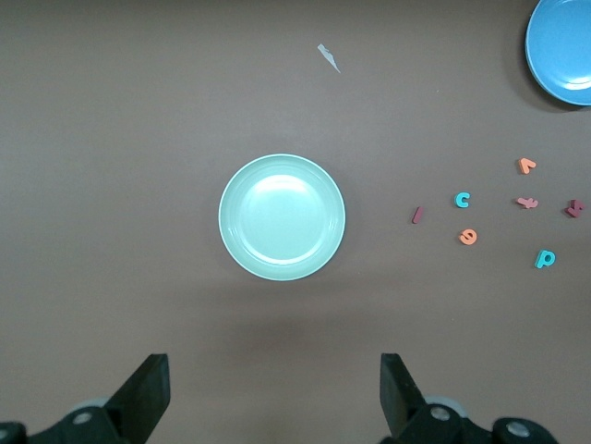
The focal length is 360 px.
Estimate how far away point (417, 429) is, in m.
0.097
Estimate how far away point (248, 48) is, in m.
0.563
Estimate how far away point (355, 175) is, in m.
0.578
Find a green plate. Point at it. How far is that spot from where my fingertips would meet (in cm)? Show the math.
Where the fingertips would meet: pixel (275, 361), depth ≈ 16.4 cm
Green plate: pixel (282, 216), depth ≈ 57.6 cm
Ahead = object depth − fingertip depth = 57.6 − 16.4 = 41.2 cm
Right of the fingertips ≈ -1.6 cm
Down from the fingertips ≈ -7.7 cm
Straight-line distance = √(ahead² + right² + down²) = √(41.2² + (-1.6)² + (-7.7)²) = 41.9 cm
